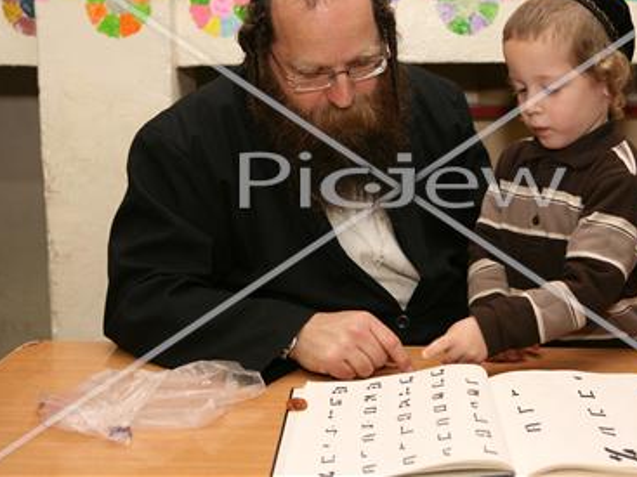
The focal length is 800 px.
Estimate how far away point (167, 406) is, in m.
1.308
